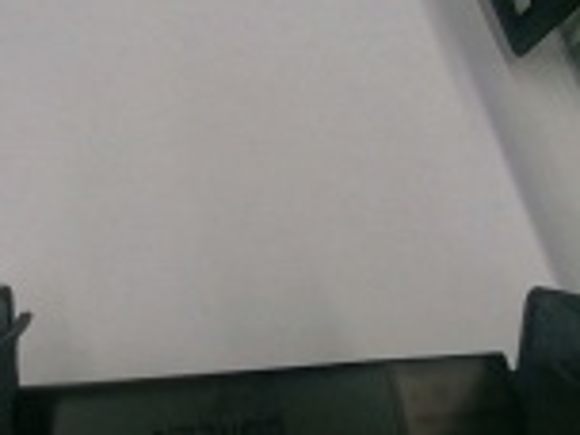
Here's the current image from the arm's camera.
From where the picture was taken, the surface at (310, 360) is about 125 millimeters away.
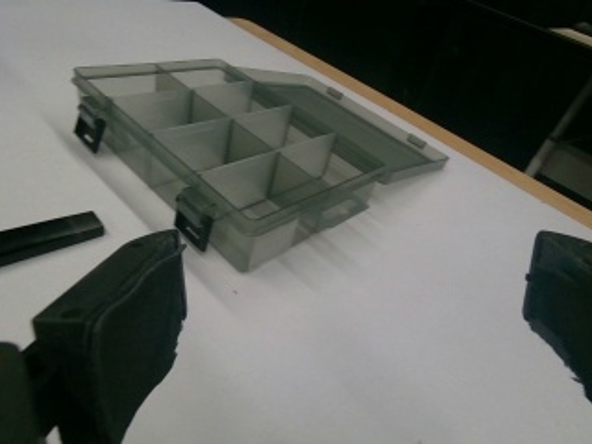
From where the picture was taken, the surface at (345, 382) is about 194 millimeters away.
